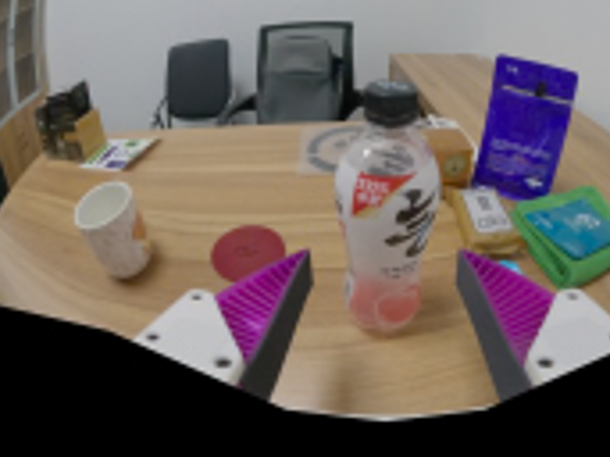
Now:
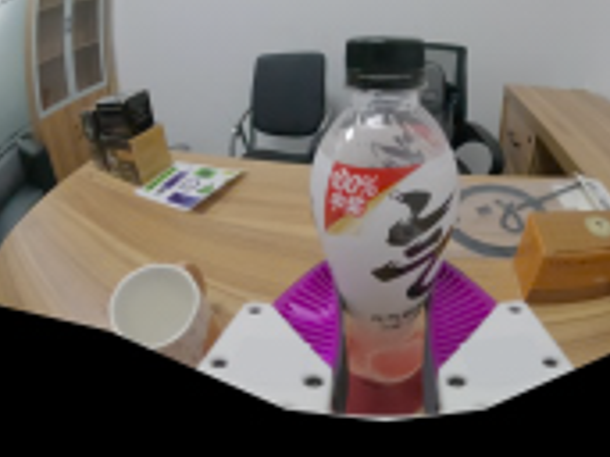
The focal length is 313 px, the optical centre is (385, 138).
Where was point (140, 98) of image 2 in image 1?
[81, 86]
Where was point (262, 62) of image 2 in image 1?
[174, 52]
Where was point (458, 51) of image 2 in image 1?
[345, 27]
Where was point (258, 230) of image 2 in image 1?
[171, 173]
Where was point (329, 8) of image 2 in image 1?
out of view
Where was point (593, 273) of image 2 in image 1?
hidden
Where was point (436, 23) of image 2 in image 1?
[330, 3]
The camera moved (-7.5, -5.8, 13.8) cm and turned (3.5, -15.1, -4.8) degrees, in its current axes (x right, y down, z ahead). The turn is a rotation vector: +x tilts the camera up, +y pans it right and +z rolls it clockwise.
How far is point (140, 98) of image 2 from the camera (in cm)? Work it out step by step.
Match in image 1: (81, 86)
Lens distortion: too large to triangulate
Depth ≈ 43.3 cm
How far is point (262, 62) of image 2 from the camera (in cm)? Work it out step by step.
Match in image 1: (174, 52)
Lens distortion: too large to triangulate
Depth ≈ 137.8 cm
